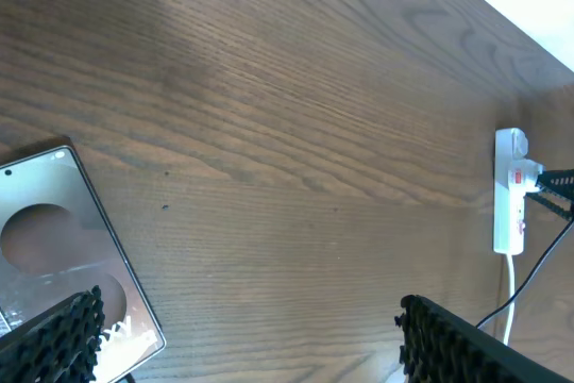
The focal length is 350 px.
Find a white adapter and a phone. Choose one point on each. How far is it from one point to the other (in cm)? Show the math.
White adapter: at (518, 170), depth ≈ 54.3 cm
Phone: at (21, 211), depth ≈ 21.2 cm
Difference across the image ≈ 55.9 cm
Depth difference = 54.3 − 21.2 = 33.1 cm
Total distance = √(difference across the image² + depth difference²) = √(55.9² + 33.1²) = 65.0 cm
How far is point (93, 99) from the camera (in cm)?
24.4
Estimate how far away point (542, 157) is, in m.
0.700
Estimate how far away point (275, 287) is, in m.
0.329
